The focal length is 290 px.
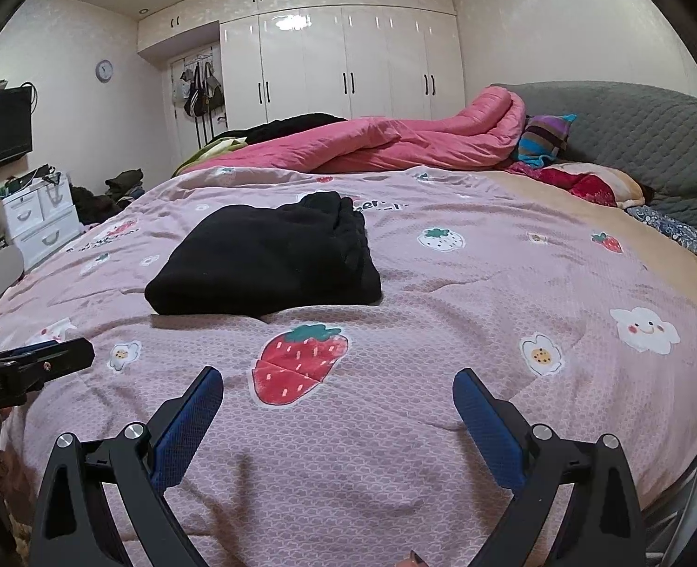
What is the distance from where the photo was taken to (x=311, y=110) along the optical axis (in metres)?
2.33

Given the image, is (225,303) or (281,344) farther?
(225,303)

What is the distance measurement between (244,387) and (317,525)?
90 mm

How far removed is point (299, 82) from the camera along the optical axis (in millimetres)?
2168

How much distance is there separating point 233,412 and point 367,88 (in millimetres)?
2876

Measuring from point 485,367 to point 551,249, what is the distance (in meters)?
0.28

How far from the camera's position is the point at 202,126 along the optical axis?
105.55 inches

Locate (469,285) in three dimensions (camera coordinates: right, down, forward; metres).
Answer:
(0.105, 0.001, 0.231)

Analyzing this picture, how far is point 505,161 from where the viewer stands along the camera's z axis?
43.95 inches

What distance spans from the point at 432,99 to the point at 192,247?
293.7 cm

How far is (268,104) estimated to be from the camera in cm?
225.3

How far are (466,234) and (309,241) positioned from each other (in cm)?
23.3

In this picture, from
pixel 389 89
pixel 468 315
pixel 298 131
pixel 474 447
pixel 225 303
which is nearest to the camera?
pixel 474 447

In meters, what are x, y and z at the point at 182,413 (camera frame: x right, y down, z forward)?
(-0.052, 0.041, 0.072)

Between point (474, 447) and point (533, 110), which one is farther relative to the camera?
point (533, 110)

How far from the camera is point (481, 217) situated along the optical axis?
40.2 centimetres

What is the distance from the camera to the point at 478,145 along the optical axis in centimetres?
106.4

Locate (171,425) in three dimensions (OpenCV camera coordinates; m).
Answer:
(-0.052, 0.042, 0.065)

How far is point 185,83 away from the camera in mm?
2319

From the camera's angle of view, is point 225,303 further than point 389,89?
No

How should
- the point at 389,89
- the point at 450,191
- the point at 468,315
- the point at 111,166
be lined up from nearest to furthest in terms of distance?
1. the point at 468,315
2. the point at 450,191
3. the point at 111,166
4. the point at 389,89

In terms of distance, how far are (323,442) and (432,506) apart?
0.06m

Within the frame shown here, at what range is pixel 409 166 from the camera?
3.289 feet
